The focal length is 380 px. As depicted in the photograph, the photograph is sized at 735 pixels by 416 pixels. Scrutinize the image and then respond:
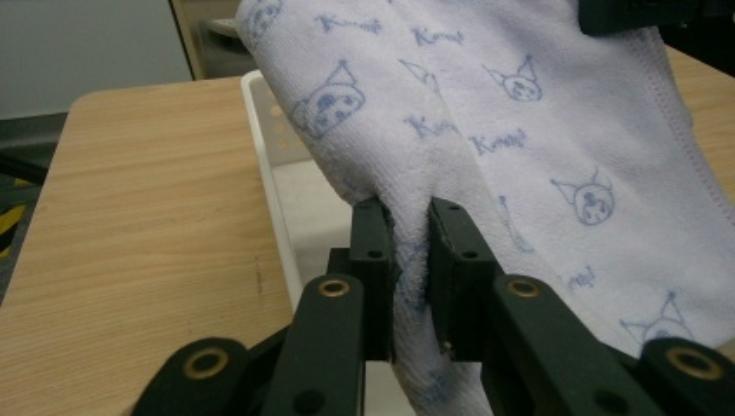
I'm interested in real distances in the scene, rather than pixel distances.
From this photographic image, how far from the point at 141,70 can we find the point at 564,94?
1370 millimetres

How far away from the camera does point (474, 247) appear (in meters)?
0.080

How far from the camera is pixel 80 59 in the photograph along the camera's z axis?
1.115 metres

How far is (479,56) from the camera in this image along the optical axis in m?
0.169

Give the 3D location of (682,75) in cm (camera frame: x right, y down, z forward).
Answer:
(42.2, -17.9, 50.2)

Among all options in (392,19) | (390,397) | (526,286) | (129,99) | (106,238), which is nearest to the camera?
(526,286)

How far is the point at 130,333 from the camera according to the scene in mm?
219

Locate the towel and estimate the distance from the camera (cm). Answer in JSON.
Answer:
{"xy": [486, 130], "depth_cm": 15.3}

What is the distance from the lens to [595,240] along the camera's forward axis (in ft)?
0.482

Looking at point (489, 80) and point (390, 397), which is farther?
point (390, 397)

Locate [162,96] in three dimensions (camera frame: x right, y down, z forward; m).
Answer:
(-0.217, -0.118, 0.394)

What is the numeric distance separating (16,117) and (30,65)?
0.652 feet

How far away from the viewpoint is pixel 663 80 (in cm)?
16.5

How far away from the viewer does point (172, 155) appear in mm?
331

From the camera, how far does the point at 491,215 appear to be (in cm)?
11.9

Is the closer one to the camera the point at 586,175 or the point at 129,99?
the point at 586,175

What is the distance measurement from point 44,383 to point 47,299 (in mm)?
56

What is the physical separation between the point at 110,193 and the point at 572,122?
323 mm
